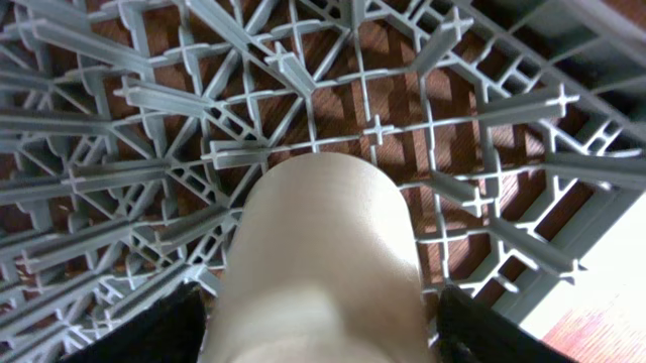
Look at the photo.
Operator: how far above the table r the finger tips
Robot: 0.142 metres
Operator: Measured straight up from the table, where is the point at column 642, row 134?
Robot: 0.019 metres
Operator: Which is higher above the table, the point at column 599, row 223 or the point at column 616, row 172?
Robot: The point at column 616, row 172
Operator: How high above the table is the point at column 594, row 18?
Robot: 0.056 metres
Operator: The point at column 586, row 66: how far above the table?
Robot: 0.019 metres
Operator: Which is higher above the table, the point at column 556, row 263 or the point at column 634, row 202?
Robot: The point at column 556, row 263
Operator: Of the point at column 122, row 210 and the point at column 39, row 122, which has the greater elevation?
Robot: The point at column 39, row 122
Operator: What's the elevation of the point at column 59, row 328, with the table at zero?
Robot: 0.000 metres
